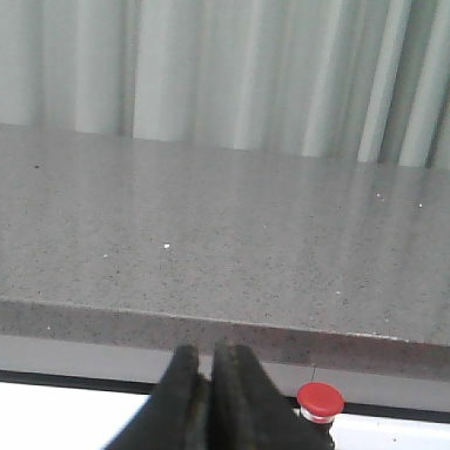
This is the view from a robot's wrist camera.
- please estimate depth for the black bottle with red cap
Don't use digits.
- Forty-seven centimetres
